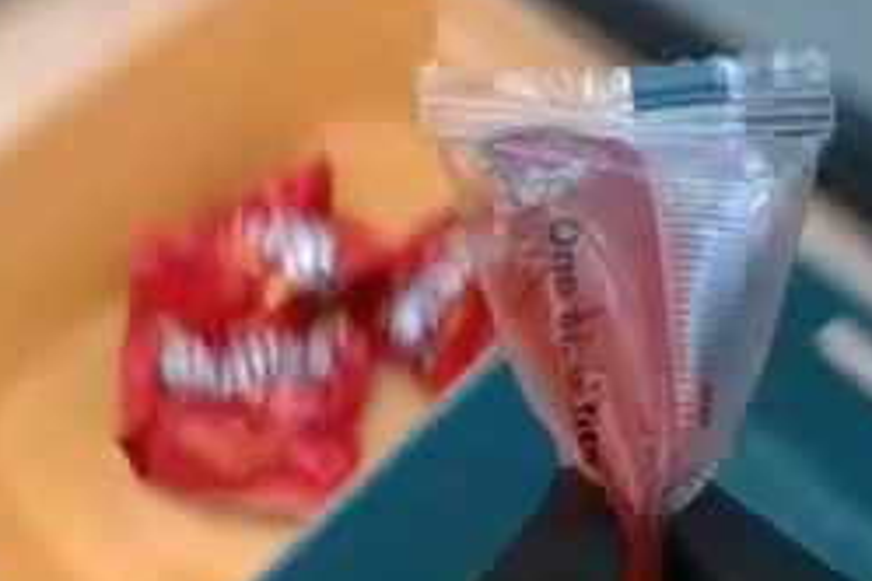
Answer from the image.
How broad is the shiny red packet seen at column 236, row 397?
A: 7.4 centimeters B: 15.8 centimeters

A: 7.4 centimeters

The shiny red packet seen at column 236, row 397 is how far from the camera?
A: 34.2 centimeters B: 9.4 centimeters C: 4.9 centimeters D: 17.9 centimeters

A: 34.2 centimeters

